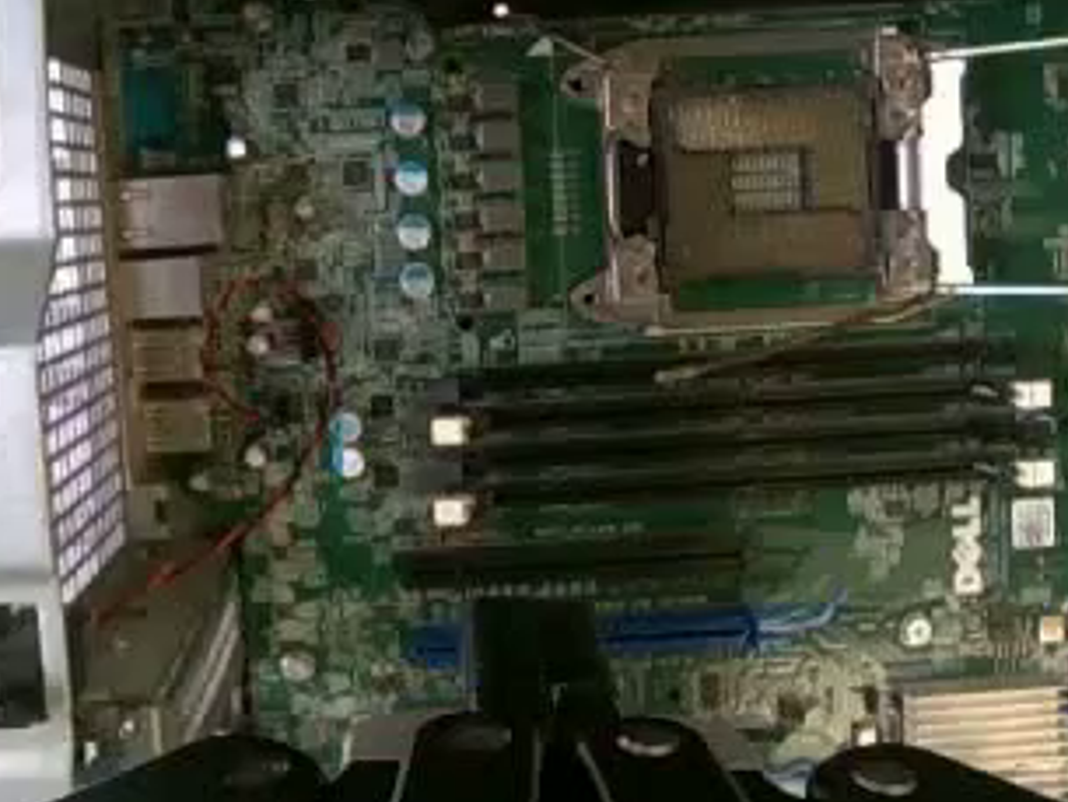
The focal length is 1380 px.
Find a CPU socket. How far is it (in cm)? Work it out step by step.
Pixel: (758, 152)
Opposite edges: (607, 186), (915, 176)
Apparent size = √((915 - 607)² + (186 - 176)²) = 308 px
Actual size ≈ 7.8 cm
Depth = focal length · actual size / apparent size = 1380 · 7.8 / 308 = 34.9 cm
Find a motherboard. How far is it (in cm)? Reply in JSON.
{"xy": [712, 232], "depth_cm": 35.5}
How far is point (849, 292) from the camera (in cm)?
35.5
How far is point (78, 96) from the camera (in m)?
0.301
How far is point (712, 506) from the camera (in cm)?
36.0
